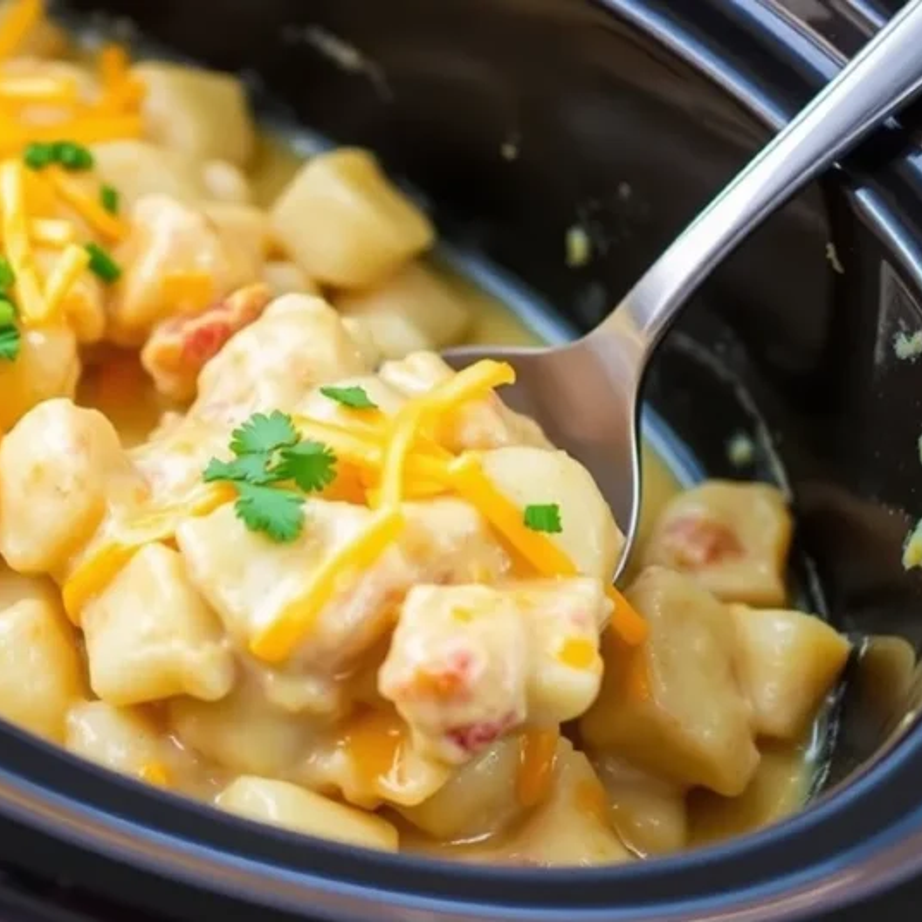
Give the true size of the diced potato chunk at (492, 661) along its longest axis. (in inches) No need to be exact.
Approximately 1 inch
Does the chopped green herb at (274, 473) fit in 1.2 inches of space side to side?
Yes
